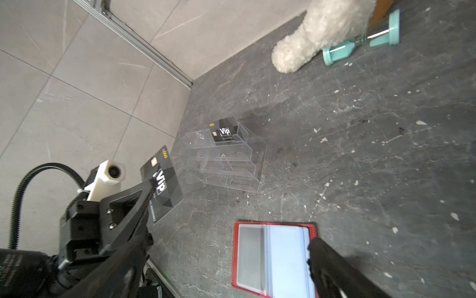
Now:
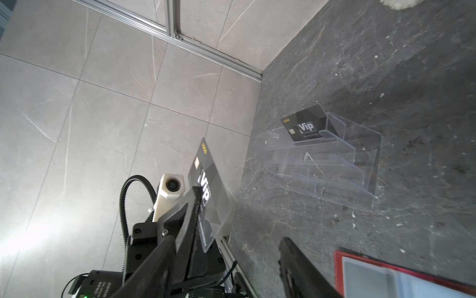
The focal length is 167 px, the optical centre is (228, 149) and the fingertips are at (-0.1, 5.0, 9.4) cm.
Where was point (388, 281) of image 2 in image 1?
[261, 231]
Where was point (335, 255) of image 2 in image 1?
[234, 225]
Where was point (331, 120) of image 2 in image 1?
[240, 129]
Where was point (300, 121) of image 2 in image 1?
[221, 126]
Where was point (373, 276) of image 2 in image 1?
[254, 231]
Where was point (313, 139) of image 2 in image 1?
[228, 141]
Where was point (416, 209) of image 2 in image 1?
[277, 187]
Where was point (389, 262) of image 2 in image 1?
[263, 221]
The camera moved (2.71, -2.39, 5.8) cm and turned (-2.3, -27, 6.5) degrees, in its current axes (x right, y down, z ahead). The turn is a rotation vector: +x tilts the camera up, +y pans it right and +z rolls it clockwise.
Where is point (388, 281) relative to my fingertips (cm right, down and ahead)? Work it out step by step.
In image 1: (261, 231)
Lens distortion: small
Without the rotation = (261, 231) rotated by (2.3, 27, -6.5) degrees = (370, 232)
Parallax in y = 232 - 281 = -49 px
Pixels from centre = 232 - 149 = 83 px
Depth = (focal length * move down - pixels from centre * move ahead) / parallax = (167 * (-2.39) - 83 * 5.8) / (-49) = (-399.13 - 481.4) / (-49) = -880.53 / (-49) = 18.0 cm
Right of the camera ~ 17.4 cm
Down from the camera ~ 13.3 cm
Offset = (right, down, depth) - fingertips = (17.4, 13.3, 18.0) - (-0.1, 5.0, 9.4) = (17.5, 8.3, 8.6) cm
Between the fingers? no
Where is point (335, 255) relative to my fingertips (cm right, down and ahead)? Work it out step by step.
In image 1: (234, 225)
Lens distortion: small
Without the rotation = (234, 225) rotated by (2.3, 27, -6.5) degrees = (330, 222)
Parallax in y = 222 - 255 = -33 px
Pixels from centre = 222 - 149 = 73 px
Depth = (focal length * move down - pixels from centre * move ahead) / parallax = (167 * (-2.39) - 73 * 5.8) / (-33) = (-399.13 - 423.4) / (-33) = -822.53 / (-33) = 24.9 cm
Right of the camera ~ 16.1 cm
Down from the camera ~ 14.9 cm
Offset = (right, down, depth) - fingertips = (16.1, 14.9, 24.9) - (-0.1, 5.0, 9.4) = (16.2, 9.9, 15.5) cm
Between the fingers? no
